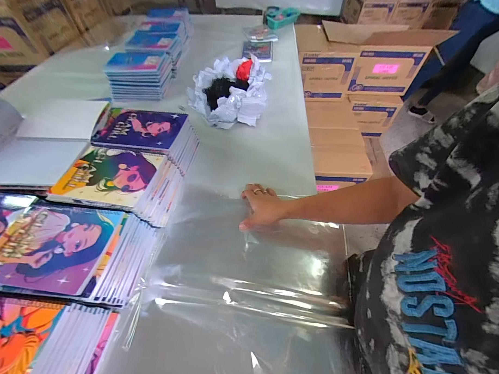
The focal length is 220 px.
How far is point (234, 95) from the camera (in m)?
0.712
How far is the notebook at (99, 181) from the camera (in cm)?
47.5
